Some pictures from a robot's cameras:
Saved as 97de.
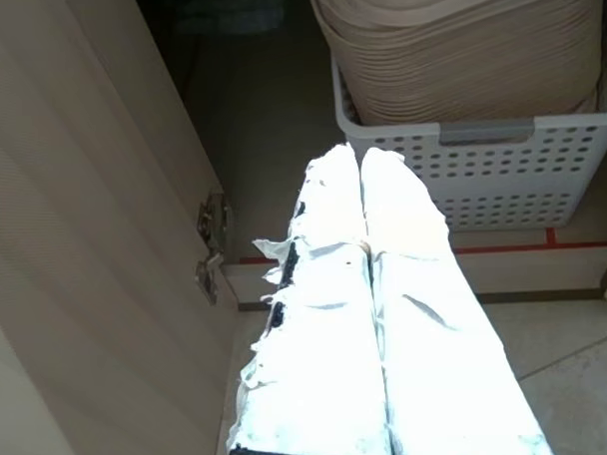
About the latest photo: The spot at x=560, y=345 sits 729mm from the camera.
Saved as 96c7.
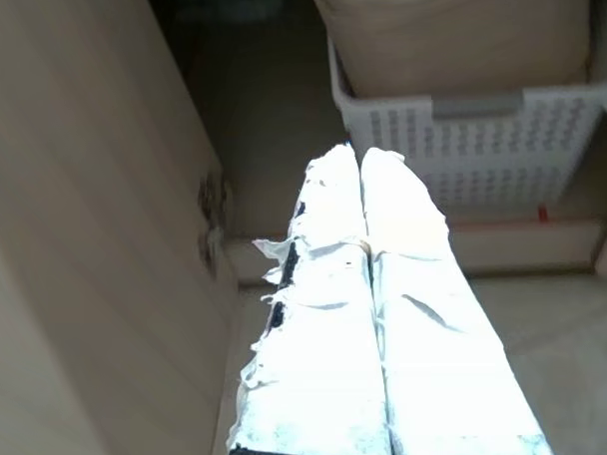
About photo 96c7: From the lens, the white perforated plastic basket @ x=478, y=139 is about 629mm away.
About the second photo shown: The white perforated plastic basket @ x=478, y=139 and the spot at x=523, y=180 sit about 99mm from each other.
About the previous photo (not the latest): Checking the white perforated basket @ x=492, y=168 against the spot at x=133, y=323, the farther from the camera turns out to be the white perforated basket @ x=492, y=168.
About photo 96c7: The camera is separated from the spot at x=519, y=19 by 547mm.
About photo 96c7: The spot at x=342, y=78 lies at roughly 620mm from the camera.
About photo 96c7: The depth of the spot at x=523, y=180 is 694mm.
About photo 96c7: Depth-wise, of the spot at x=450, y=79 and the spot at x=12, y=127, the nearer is the spot at x=12, y=127.
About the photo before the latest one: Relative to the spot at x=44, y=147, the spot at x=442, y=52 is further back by 145mm.
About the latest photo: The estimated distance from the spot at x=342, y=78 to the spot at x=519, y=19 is 168mm.
